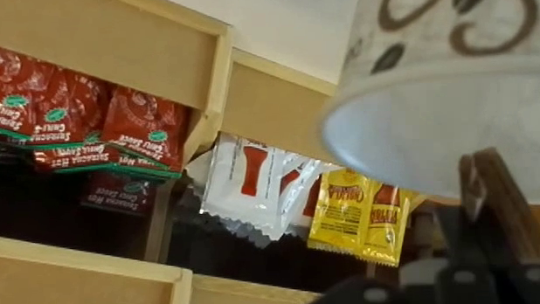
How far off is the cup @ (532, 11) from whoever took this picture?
104 millimetres.
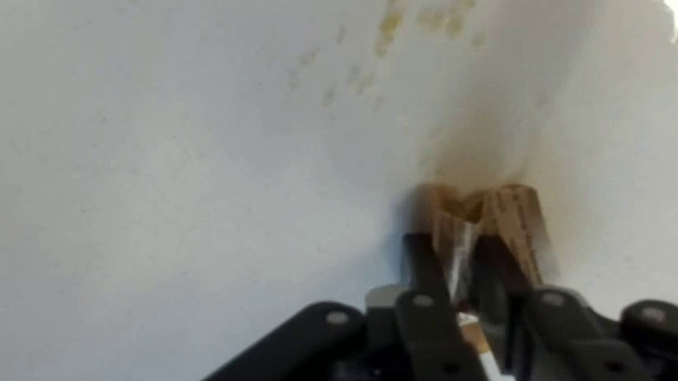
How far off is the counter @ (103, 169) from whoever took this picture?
160 millimetres.
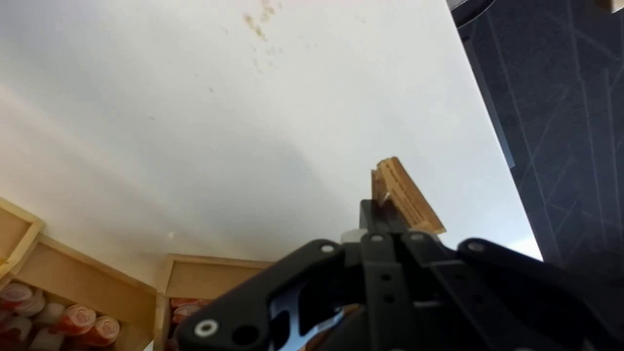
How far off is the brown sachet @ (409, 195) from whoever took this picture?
159 millimetres.
